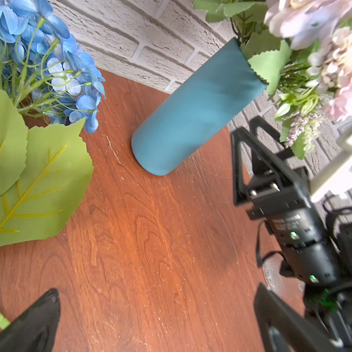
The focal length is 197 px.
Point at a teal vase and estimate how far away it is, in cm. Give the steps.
Position in the image: (196, 106)
Endpoints: (176, 89), (215, 133)
Span in the image = sqrt((215 - 176)**2 + (133 - 89)**2) = 59 px
Actual span ~ 8.3 cm
Distance = focal length * actual span / span in the image = 197 * 8.3 / 59 = 27.7 cm
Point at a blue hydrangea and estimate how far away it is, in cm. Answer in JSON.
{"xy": [18, 40], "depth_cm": 20.8}
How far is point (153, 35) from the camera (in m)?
0.417
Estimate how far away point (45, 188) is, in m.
0.190
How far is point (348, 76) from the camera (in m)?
0.148
